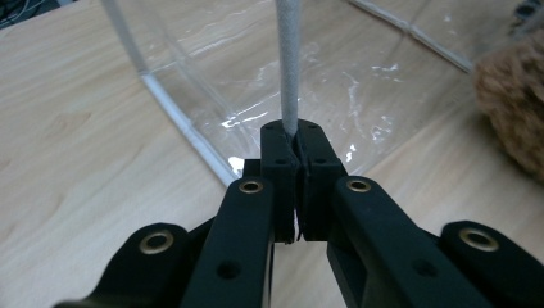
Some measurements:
please estimate depth for the spot at pixel (149, 213)
Use m. A rough figure will do. Leave out the unit.
=> 0.19
The spot at pixel (298, 211) vs the spot at pixel (272, 71), which is nearer the lens?
=> spot at pixel (298, 211)
What's the depth of the spot at pixel (365, 276) in this frame? Use m. A rough figure will do. Leave out the unit.
=> 0.07
between the spot at pixel (359, 273) and the spot at pixel (470, 55) which is further from camera
=> spot at pixel (470, 55)
Compute the depth of the spot at pixel (104, 123) in camera coordinates. Use m. A rough figure will do. Leave out the unit.
=> 0.23
